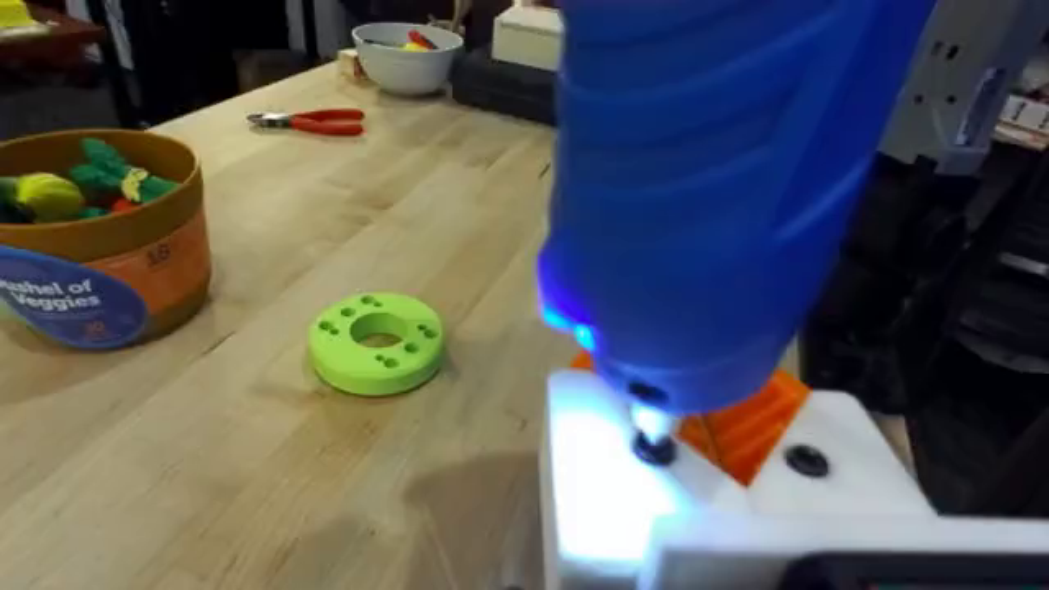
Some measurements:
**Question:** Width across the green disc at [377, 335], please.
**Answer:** 8.5 centimetres

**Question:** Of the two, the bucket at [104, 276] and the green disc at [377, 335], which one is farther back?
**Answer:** the green disc

